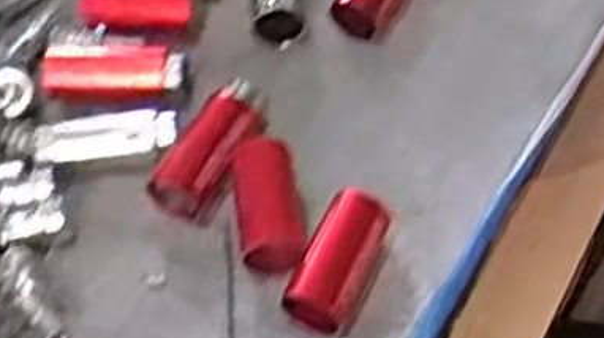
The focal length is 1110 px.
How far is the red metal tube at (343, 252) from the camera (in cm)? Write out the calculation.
Opposite edges: (373, 195), (307, 327)
True span ≈ 6.6 cm
Span in the image = √((373 - 307)² + (327 - 195)²) = 148 px
Depth = focal length × true span / span in the image = 1110 × 6.6 / 148 = 49.5 cm
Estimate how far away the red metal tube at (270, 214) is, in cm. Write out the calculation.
Opposite edges: (261, 135), (278, 274)
True span ≈ 6.7 cm
Span in the image = √((278 - 261)² + (274 - 135)²) = 140 px
Depth = focal length × true span / span in the image = 1110 × 6.7 / 140 = 53.1 cm
